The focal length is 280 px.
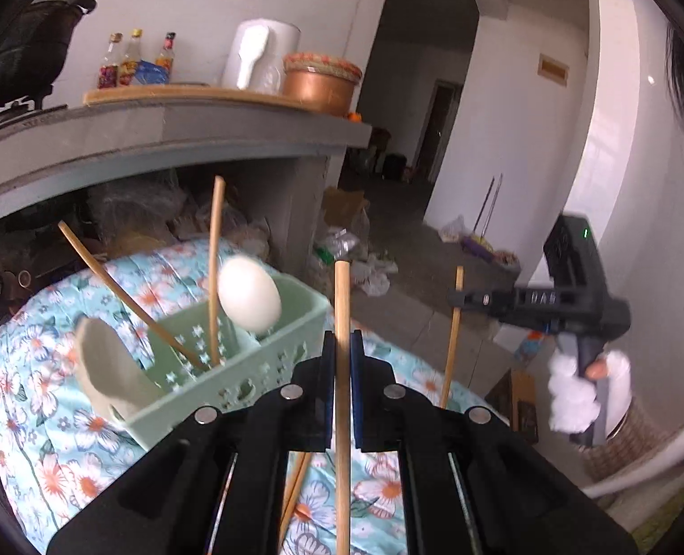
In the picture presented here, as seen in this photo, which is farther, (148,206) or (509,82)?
(509,82)

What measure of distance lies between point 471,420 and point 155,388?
219 millimetres

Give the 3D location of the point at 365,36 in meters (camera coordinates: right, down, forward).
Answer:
(0.141, -1.449, 1.177)

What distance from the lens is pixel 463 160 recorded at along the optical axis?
2.314 metres

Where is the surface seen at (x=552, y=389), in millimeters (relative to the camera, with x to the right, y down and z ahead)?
(199, 107, 188)

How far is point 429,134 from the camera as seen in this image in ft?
14.014

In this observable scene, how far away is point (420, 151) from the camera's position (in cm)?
442.3

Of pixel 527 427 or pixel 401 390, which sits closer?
pixel 401 390

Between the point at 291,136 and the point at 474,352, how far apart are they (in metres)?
1.193

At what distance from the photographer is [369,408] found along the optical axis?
7.7cm

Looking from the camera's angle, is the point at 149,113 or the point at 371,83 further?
the point at 371,83

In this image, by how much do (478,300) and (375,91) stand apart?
17.274 ft

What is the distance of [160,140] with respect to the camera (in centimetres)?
29.3

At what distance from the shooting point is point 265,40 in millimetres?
554

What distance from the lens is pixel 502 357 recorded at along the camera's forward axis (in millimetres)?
1181

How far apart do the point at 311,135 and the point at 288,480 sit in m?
0.618

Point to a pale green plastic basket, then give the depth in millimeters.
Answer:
[252, 372], 178 millimeters

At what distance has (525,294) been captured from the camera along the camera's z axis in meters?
0.189
